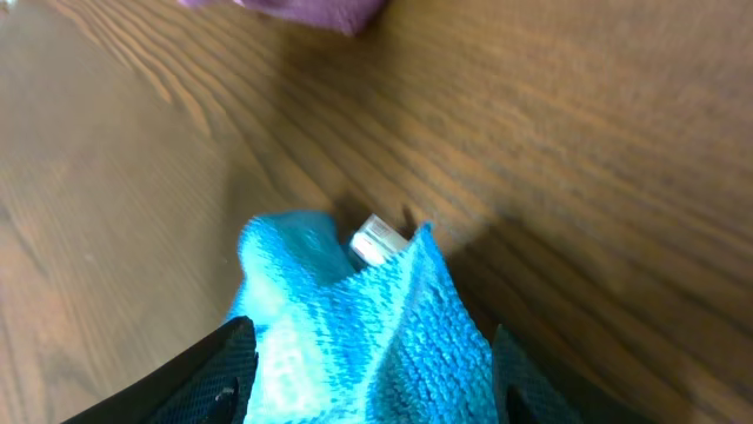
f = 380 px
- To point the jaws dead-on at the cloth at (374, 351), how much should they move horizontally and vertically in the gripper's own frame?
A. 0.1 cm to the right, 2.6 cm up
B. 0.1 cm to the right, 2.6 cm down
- B
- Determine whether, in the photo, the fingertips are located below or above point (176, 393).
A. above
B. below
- A
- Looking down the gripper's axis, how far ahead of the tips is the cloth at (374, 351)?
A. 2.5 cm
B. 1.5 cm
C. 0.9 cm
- A
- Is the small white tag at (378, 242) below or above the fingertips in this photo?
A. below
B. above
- B
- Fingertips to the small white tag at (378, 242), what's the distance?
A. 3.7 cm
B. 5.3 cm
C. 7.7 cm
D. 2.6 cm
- C
